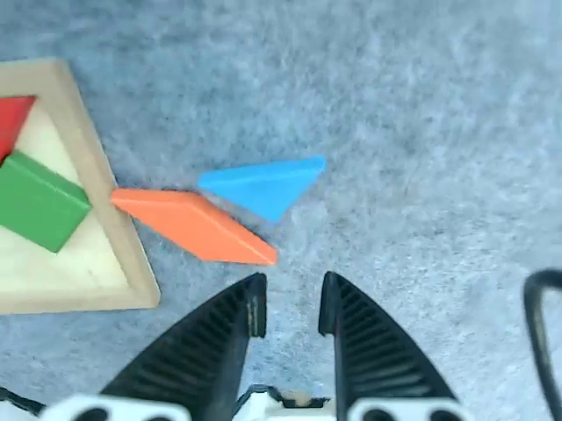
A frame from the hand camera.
Prompt: depth check: the surface at column 320, row 349 beyond the surface at column 172, row 340?
Response: yes

Prompt: camera to the surface at column 299, row 270 distance pls
[cm] Number only.
Response: 19.7

Prompt: Compute the depth of the surface at column 174, row 158 in camera coordinates. [cm] Number only.
Response: 16.1

